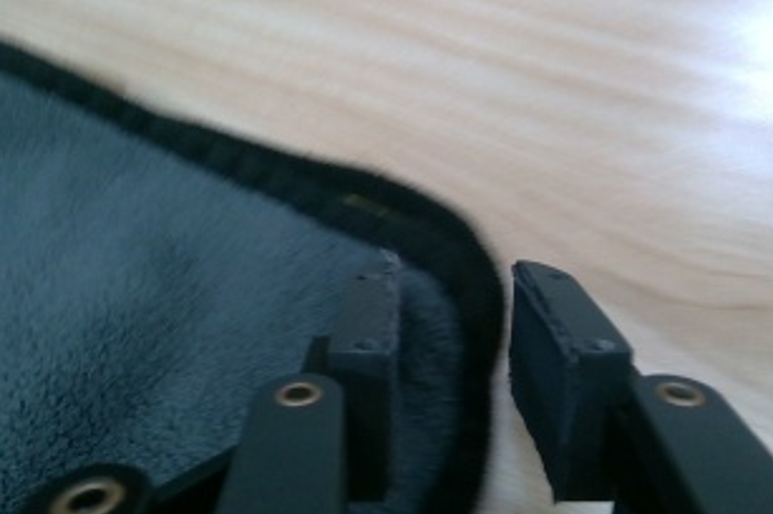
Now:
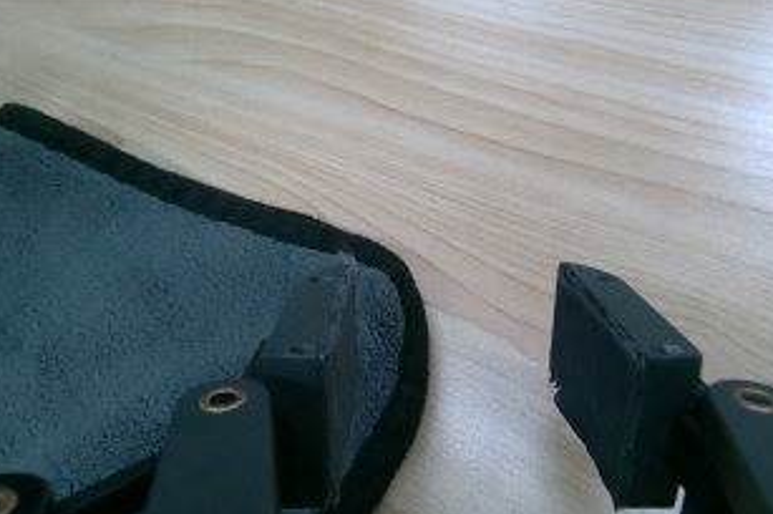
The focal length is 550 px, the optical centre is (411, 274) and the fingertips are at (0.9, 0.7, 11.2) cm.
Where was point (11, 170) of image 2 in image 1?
out of view
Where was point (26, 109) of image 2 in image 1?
[1, 44]
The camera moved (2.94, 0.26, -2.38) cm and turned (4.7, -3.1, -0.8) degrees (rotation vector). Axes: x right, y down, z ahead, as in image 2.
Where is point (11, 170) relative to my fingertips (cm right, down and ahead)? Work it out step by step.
Same point in image 1: out of view, so can't triangulate
Depth by eye ≈ 20.5 cm
Right of the camera ≈ -15.1 cm
Down from the camera ≈ -3.9 cm
Offset = (right, down, depth) - fingertips = (-15.1, -3.9, 20.5) - (0.9, 0.7, 11.2) = (-16.0, -4.6, 9.3) cm
Between the fingers? no
